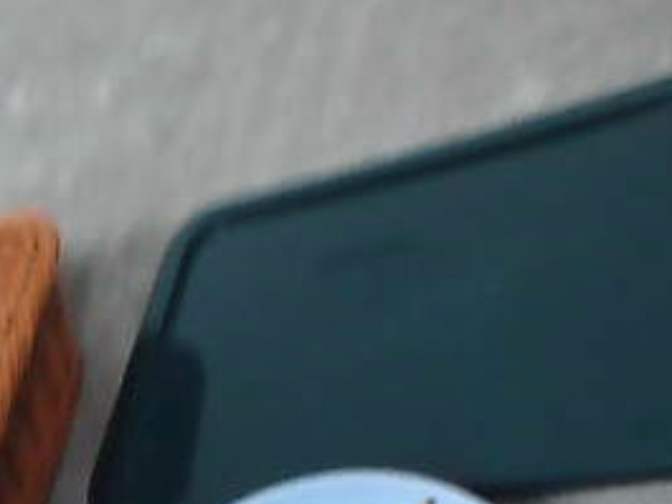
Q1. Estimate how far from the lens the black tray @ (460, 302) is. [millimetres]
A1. The depth is 403mm.

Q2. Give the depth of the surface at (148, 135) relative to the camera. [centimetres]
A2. Depth: 60.4cm.

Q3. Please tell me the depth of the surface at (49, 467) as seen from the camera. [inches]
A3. It's 18.2in away.

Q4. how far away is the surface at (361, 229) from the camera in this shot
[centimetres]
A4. About 45.7cm.

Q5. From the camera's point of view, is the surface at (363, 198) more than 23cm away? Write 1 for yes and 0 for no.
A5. 1

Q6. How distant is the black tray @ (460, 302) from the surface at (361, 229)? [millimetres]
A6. About 70mm.

